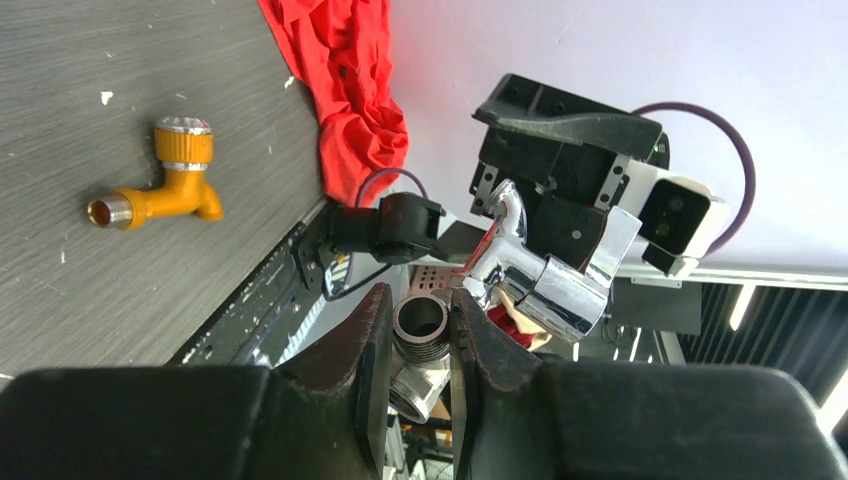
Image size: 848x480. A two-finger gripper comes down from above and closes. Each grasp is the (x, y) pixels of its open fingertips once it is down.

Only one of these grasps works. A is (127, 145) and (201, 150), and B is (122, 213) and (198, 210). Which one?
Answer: A

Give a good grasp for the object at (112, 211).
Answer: [[154, 102], [162, 228]]

